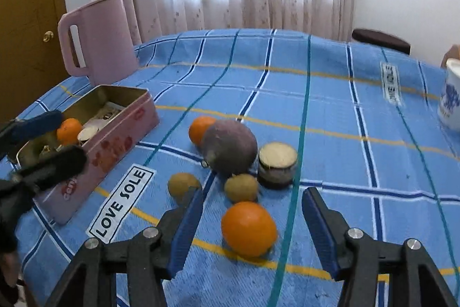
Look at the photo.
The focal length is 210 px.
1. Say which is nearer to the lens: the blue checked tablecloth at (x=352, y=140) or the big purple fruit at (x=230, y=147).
big purple fruit
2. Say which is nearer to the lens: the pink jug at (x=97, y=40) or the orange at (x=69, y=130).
orange
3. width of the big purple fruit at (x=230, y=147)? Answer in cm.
4.9
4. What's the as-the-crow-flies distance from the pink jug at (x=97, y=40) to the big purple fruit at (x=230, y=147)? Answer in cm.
43.9
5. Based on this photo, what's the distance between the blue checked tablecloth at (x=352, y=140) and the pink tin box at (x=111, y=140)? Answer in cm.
27.1
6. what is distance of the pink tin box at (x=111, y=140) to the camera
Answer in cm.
19.8
